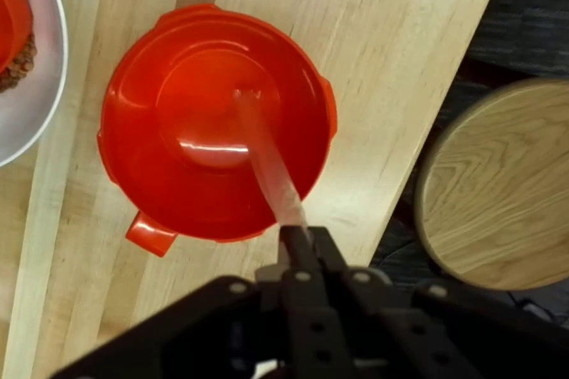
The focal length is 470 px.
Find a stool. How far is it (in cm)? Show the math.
Pixel: (521, 215)
Edge pixels: (521, 77), (521, 289)
Apparent size = 289 - 77 = 212 px
Real size ≈ 33.6 cm
Distance = focal length · real size / apparent size = 470 · 33.6 / 212 = 74.5 cm
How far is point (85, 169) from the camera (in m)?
0.373
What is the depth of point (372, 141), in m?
0.361
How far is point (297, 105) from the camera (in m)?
0.307
